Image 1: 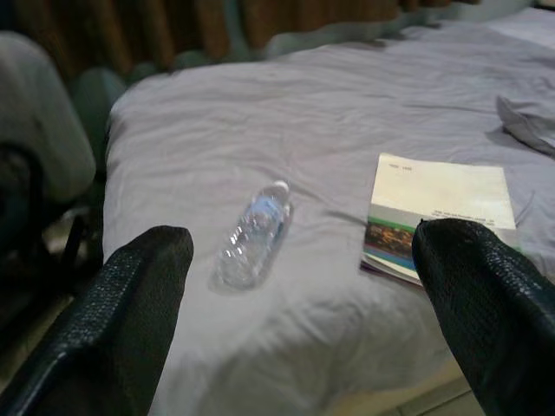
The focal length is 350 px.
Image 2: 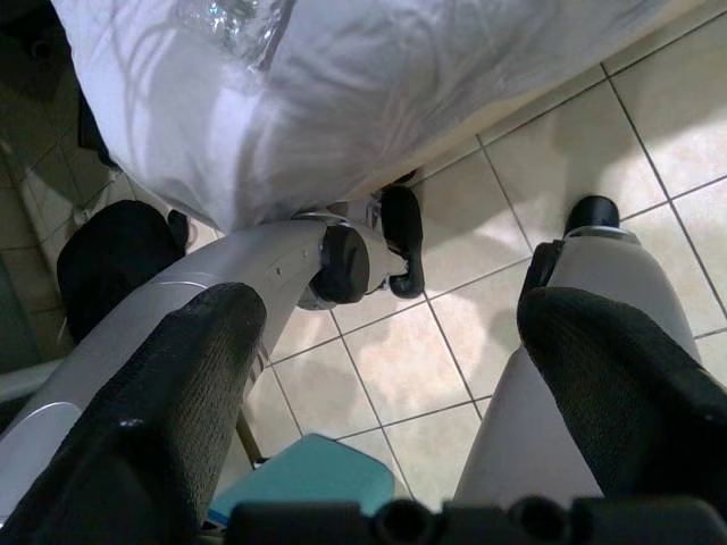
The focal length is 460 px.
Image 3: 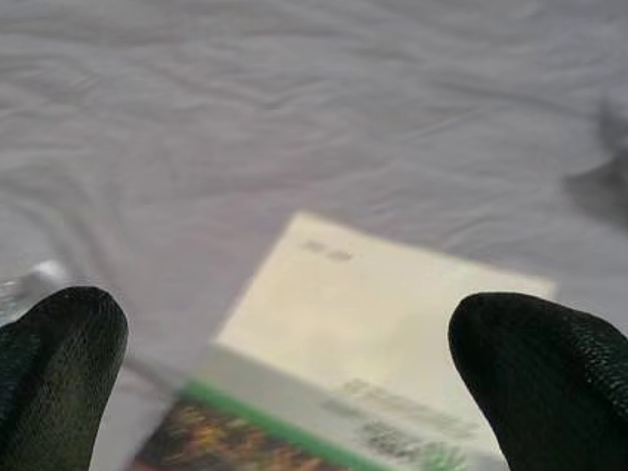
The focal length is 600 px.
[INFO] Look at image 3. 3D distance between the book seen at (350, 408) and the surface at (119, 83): 50.9 centimeters
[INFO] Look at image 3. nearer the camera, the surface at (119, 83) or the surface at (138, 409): The surface at (138, 409)
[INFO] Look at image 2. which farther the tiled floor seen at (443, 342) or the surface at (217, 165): The tiled floor seen at (443, 342)
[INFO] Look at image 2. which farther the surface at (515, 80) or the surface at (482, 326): The surface at (482, 326)
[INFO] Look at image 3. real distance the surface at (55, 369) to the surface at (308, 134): 57.7 centimeters
